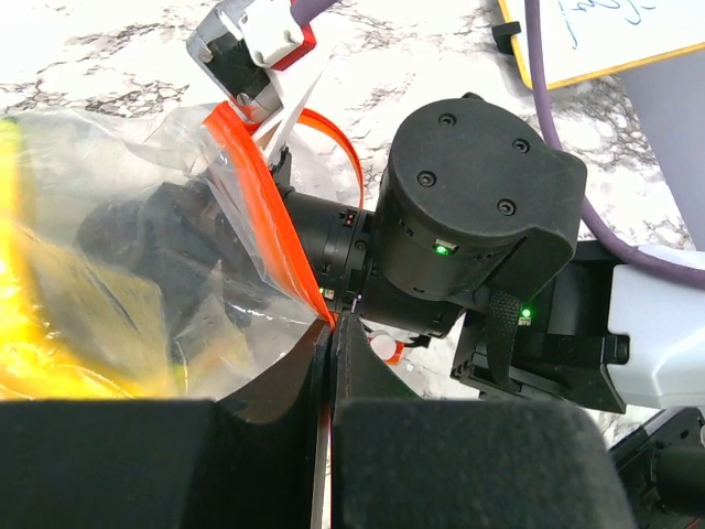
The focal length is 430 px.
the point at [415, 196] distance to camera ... 0.135 meters.
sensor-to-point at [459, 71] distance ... 0.471 meters.
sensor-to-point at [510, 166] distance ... 0.143 meters.
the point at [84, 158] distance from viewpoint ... 0.288 meters.
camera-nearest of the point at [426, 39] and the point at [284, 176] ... The point at [284, 176].
